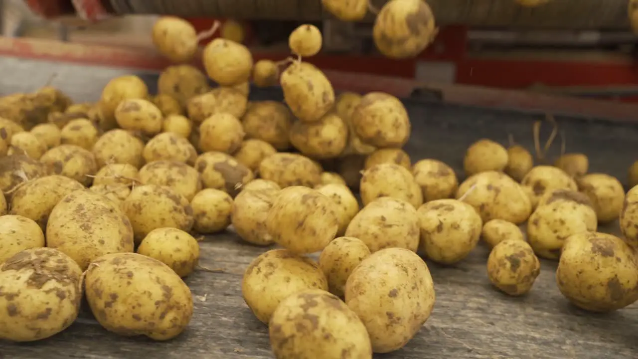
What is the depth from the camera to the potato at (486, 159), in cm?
91.7
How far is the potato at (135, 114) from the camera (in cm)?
89.4
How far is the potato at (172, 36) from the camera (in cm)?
96.7
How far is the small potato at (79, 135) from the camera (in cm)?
90.3
